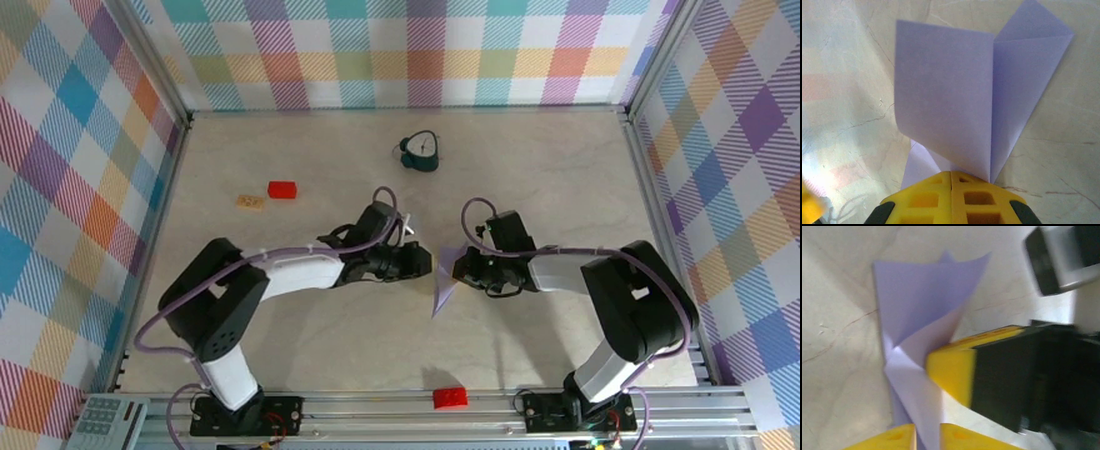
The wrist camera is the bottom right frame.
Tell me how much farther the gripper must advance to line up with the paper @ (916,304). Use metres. Something like 0.081 metres.
